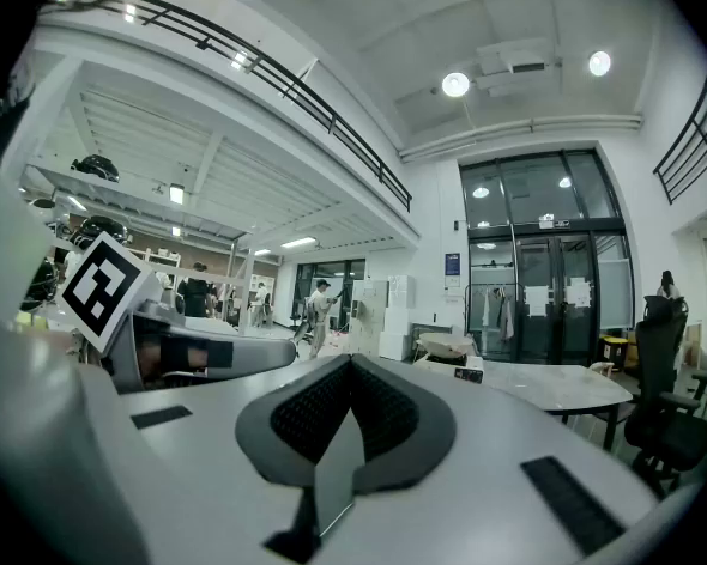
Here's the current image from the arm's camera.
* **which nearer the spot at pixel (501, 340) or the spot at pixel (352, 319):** The spot at pixel (501, 340)
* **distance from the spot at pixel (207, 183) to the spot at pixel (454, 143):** 4.8 metres
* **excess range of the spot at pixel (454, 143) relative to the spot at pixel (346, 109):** 0.7 metres
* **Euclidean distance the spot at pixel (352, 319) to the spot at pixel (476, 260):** 2.7 metres
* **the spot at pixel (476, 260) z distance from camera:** 3.1 metres
